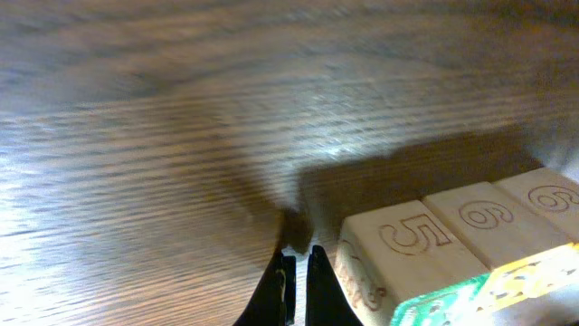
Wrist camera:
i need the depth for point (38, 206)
0.062 metres.
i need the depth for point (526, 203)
0.101 metres.
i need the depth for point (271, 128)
0.070 metres.
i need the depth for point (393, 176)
0.091 metres.
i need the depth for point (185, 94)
0.060 metres.
